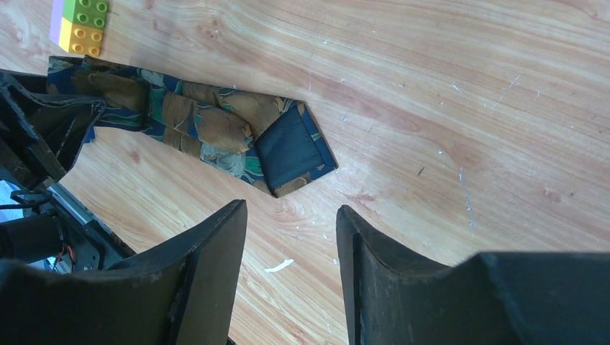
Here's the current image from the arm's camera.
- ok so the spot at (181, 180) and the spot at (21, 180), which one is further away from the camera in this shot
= spot at (181, 180)
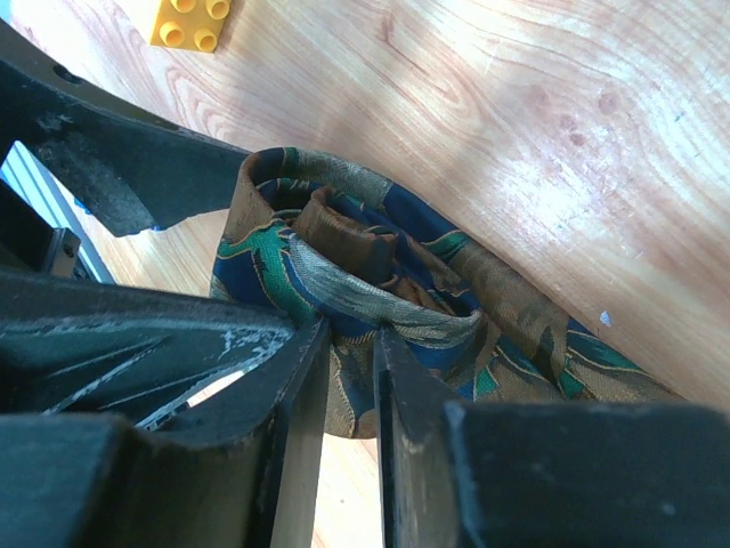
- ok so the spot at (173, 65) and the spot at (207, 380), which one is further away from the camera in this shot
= spot at (173, 65)
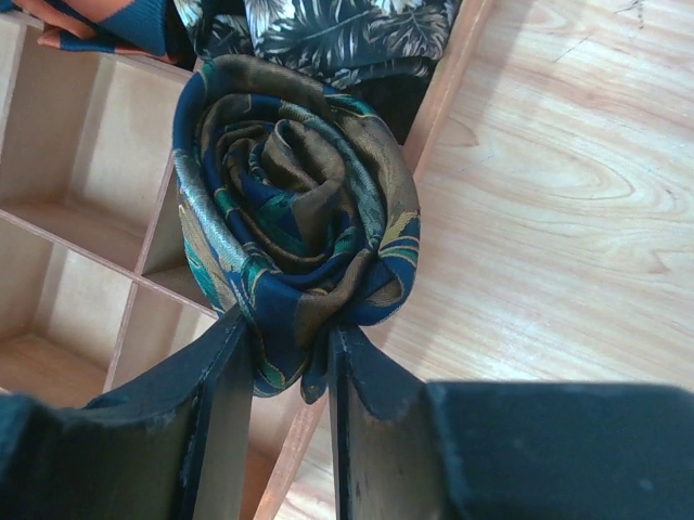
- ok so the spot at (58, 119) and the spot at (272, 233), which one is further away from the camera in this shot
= spot at (58, 119)
